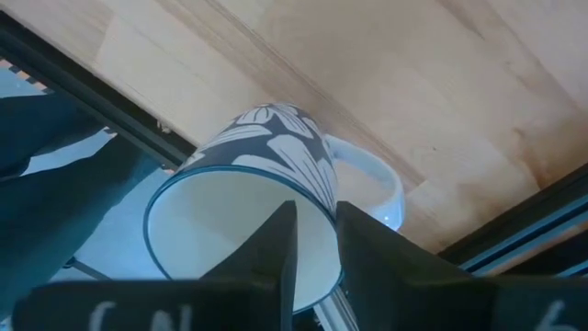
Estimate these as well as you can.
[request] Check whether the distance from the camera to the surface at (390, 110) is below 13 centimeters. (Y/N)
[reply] N
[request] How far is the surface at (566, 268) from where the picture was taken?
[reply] 22.6 centimeters
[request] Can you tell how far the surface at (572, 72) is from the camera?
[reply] 17.6 centimeters
